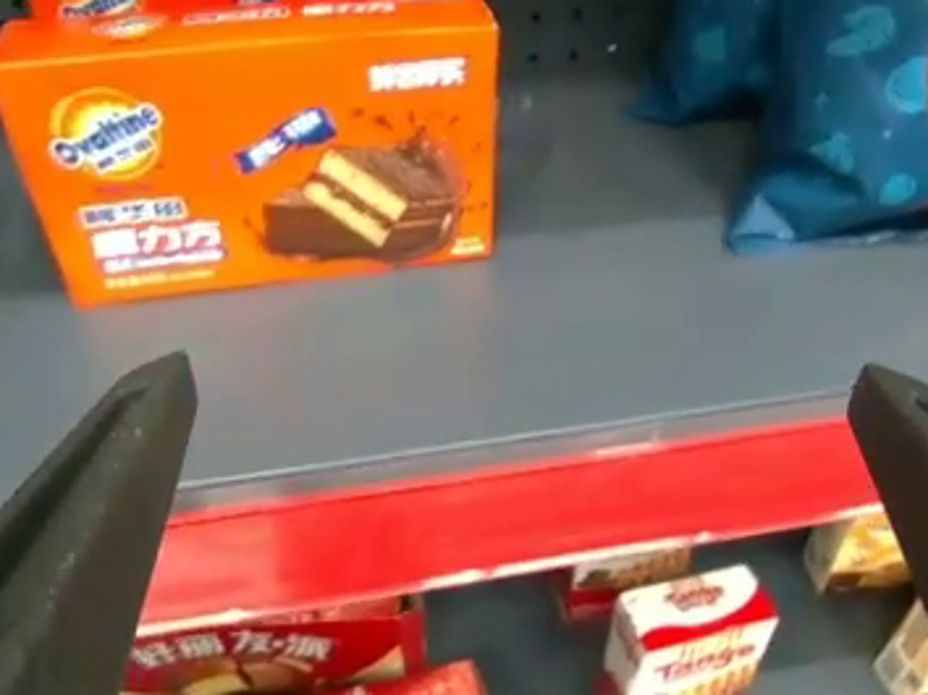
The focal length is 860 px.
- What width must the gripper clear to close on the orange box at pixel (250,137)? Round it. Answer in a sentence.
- A grasp on the orange box at pixel (250,137) requires a jaw opening of about 10 cm.
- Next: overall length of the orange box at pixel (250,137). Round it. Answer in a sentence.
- Lengthwise, the orange box at pixel (250,137) comes in at around 17 cm.
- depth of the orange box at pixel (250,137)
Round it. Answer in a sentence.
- The estimated depth of the orange box at pixel (250,137) from the camera is 31 cm.
